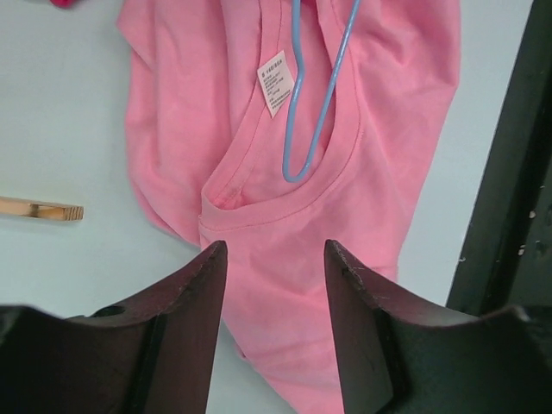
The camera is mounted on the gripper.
(1) From the camera, how far is the tag located at (x=276, y=82)? In millimeters, please. Answer in JSON.
Solution: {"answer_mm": 255}
